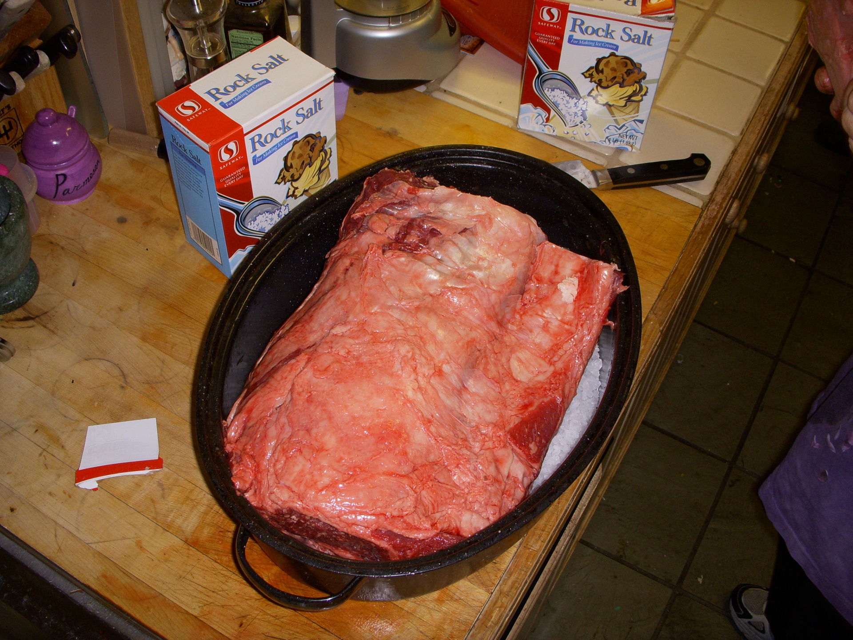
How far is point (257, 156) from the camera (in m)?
0.90
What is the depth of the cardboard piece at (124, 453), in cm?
81.6
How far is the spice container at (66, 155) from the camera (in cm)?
98.1
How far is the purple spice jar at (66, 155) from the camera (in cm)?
98.1
